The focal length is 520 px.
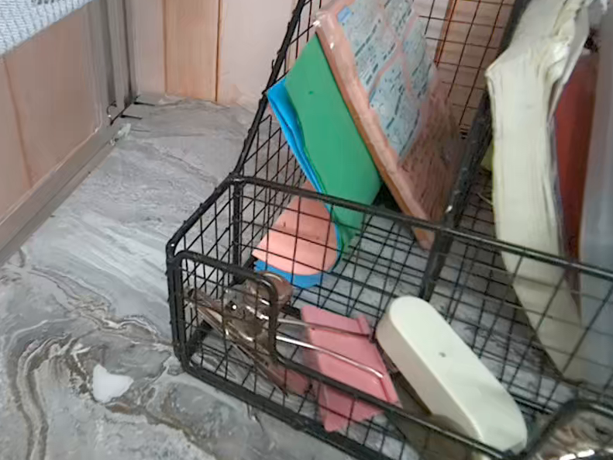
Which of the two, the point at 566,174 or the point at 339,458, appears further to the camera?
the point at 566,174

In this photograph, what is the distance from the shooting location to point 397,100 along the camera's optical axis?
34.2cm

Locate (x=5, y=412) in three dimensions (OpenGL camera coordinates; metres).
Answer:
(-0.139, -0.080, -0.216)

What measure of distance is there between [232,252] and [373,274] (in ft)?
0.281

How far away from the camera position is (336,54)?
0.934 feet

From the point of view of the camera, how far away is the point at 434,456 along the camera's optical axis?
22.1 centimetres

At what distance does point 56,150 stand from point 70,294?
0.194 meters

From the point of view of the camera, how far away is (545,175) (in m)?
0.235

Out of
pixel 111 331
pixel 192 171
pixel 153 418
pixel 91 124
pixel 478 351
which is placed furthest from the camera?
pixel 91 124

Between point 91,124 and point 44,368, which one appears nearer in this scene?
point 44,368

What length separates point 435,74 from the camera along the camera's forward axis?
1.403ft

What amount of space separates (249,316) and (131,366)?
6.8 cm

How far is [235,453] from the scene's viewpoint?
22.1 centimetres

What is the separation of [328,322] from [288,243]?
0.223ft

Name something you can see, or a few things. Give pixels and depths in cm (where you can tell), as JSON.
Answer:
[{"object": "green folder", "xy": [328, 129], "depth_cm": 28.1}, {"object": "black wire organiser", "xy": [442, 239]}, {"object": "pink binder clip", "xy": [346, 347], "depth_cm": 24.0}]

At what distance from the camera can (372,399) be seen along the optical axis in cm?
21.0

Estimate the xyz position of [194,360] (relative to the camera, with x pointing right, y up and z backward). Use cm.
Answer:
(-5.4, -5.9, -24.6)

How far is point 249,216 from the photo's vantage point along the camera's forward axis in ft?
1.084
